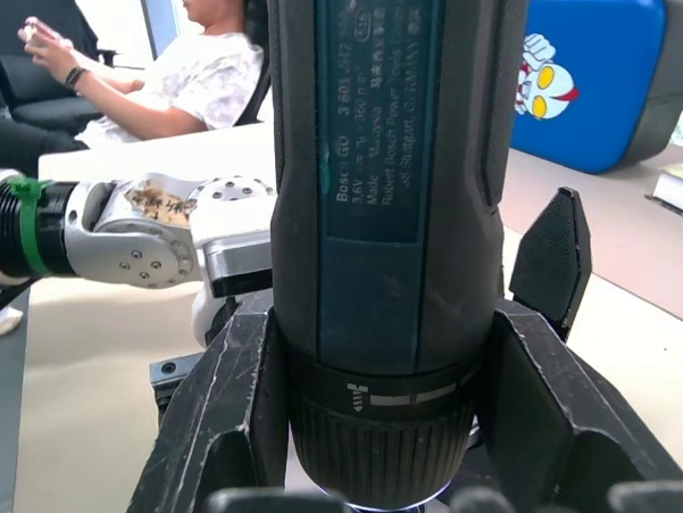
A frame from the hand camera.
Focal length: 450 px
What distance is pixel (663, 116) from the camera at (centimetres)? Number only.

49.7

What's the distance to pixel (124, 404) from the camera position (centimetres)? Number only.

23.9

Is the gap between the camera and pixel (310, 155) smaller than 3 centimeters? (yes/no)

No.

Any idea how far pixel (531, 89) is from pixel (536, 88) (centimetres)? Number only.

0.8

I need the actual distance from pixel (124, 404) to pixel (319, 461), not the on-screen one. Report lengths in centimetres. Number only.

19.6

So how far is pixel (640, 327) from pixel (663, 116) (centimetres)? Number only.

33.9

